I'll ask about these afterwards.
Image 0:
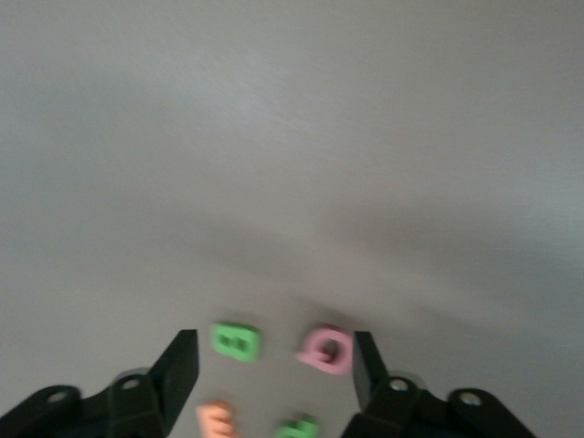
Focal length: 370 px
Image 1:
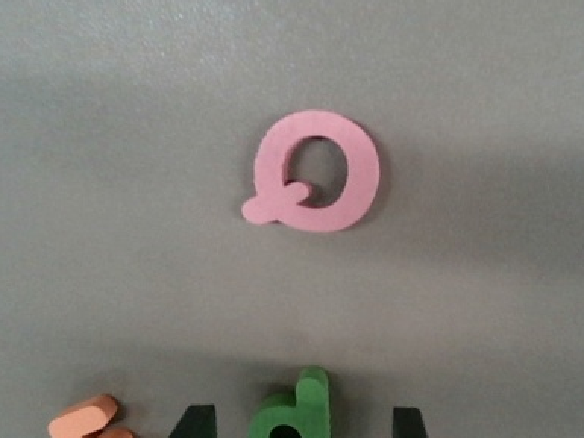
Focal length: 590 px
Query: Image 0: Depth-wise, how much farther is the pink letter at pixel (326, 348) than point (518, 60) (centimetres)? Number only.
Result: 4.8
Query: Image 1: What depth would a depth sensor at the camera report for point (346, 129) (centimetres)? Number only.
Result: 15.0
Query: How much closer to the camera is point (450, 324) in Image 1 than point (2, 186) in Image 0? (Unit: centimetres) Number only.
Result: 12.7
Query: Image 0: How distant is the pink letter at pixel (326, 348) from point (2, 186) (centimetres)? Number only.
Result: 28.2
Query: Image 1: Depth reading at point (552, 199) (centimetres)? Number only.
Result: 15.2
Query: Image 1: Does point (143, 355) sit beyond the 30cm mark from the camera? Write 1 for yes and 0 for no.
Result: 0
